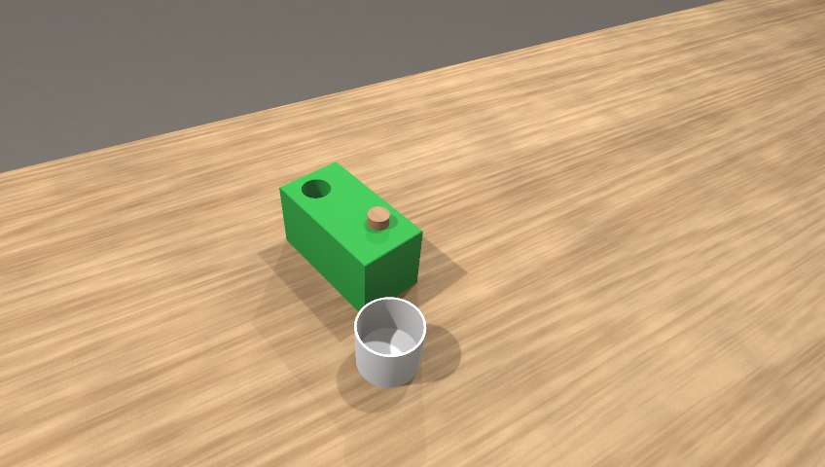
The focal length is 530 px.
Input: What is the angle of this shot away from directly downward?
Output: 45°.
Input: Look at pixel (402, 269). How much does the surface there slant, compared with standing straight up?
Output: 0°.
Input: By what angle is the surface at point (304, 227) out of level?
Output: 90°.
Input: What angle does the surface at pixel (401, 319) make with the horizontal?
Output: 89°.
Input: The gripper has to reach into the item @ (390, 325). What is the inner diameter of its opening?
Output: 0.03 metres.
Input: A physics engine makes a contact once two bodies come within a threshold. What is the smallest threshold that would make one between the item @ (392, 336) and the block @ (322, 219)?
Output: 0.01 metres.
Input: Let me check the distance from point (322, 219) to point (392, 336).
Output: 0.07 metres.
